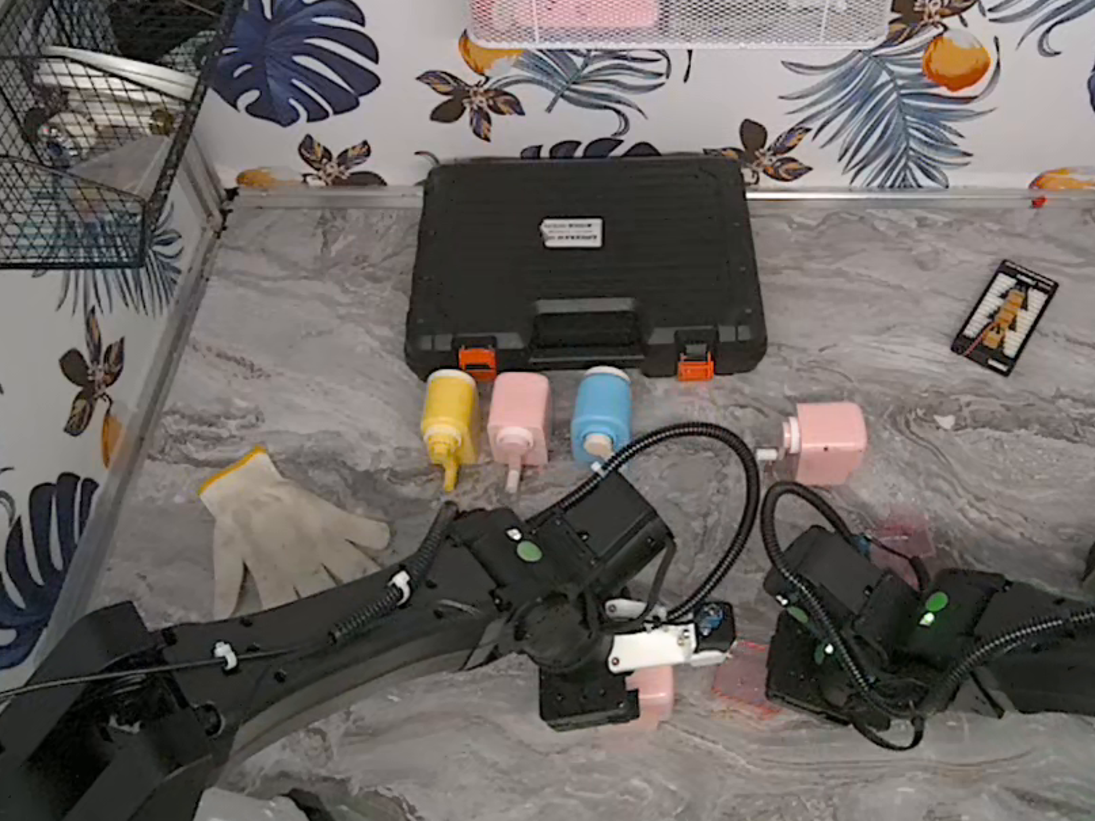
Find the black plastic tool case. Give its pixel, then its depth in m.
(540, 254), 1.088 m
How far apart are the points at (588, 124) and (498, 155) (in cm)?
12.5
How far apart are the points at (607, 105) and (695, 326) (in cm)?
32.1
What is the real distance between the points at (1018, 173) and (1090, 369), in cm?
30.2
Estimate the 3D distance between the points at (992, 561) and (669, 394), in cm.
35.3
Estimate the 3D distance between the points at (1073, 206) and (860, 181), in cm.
26.7
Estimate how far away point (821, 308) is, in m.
1.14
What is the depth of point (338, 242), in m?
1.20
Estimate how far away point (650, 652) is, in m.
0.73
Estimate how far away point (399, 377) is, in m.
1.08
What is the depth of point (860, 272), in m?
1.18
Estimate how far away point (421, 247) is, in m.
1.11
